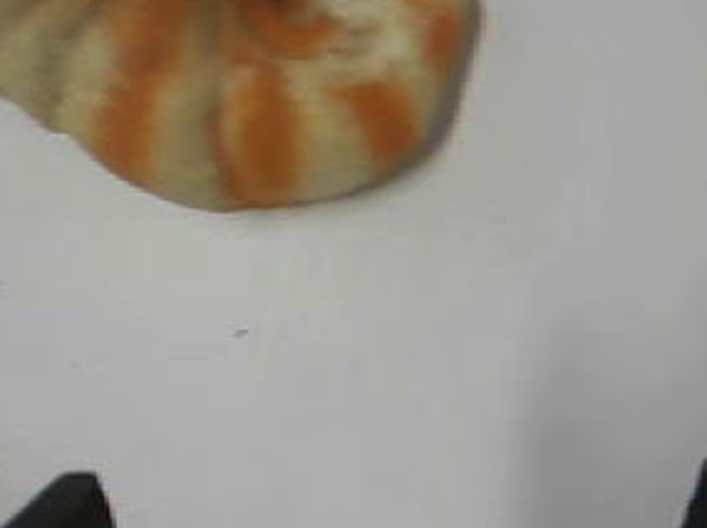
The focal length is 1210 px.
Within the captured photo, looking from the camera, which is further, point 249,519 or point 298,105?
point 249,519

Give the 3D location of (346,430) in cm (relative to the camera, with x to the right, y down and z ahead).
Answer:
(-0.2, 3.5, 25.8)

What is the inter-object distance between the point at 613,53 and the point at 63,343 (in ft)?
0.43

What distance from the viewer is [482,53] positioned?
25.0cm

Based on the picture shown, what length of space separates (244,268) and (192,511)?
0.179 ft

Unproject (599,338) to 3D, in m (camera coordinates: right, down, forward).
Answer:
(0.051, 0.015, 0.248)

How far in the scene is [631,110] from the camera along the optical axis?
0.24m

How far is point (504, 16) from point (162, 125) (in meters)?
0.07

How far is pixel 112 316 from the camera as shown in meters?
0.27

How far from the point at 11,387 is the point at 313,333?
0.07m

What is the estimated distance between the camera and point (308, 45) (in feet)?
0.75

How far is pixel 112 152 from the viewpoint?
0.750 ft

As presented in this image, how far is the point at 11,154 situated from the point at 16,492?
0.07 metres

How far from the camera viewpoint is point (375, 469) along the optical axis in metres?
0.26

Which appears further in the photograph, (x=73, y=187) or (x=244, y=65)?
(x=73, y=187)

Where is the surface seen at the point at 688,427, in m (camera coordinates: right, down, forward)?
(0.068, 0.033, 0.245)

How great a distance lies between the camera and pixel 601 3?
0.25 meters

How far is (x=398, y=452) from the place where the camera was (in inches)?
10.09

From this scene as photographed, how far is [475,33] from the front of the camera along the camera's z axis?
250 mm

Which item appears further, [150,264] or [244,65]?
[150,264]

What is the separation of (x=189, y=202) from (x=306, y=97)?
3.2 cm
